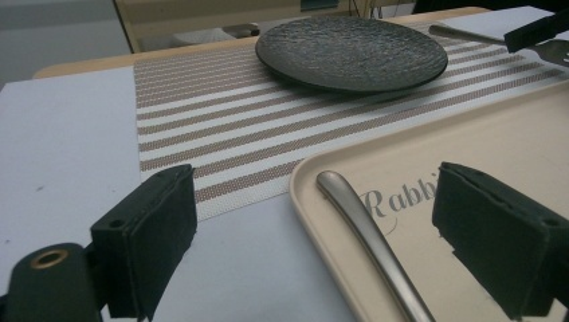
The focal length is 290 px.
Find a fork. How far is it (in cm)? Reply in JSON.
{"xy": [463, 32], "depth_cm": 39.1}
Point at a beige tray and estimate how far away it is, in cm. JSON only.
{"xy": [403, 154], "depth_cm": 21.9}
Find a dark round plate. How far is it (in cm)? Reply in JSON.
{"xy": [350, 51], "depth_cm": 34.9}
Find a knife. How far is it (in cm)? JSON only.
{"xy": [365, 227], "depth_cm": 16.6}
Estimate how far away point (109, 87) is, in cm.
30.1
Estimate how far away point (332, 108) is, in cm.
27.0
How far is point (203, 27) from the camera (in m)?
1.32
